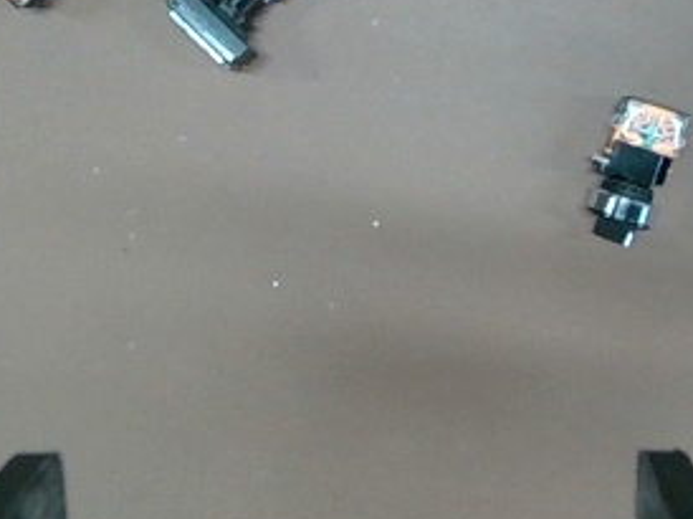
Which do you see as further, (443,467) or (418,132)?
(443,467)

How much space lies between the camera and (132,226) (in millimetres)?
574

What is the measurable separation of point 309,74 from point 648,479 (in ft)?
1.383

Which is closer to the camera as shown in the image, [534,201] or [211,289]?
[534,201]

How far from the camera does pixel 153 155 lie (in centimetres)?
56.4

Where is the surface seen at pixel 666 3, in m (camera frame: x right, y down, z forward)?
(0.174, -0.138, 0.508)

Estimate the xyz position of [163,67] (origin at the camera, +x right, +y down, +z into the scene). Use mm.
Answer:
(-103, -109, 552)

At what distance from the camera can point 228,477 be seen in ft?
1.963

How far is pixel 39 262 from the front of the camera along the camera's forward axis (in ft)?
1.923

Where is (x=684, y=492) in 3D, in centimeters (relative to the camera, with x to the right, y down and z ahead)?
(4.6, 3.2, 13.5)

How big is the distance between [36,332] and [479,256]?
26.2 centimetres

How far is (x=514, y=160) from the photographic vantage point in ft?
1.761

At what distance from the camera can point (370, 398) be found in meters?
0.577

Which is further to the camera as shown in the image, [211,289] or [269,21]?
[211,289]

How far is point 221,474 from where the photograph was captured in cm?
59.9

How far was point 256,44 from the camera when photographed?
542 mm

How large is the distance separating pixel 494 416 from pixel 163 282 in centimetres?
20.5

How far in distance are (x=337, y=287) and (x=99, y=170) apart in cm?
15.2

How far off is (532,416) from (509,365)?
3.2 centimetres

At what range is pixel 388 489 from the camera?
0.587 m

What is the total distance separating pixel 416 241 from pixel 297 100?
10.4cm
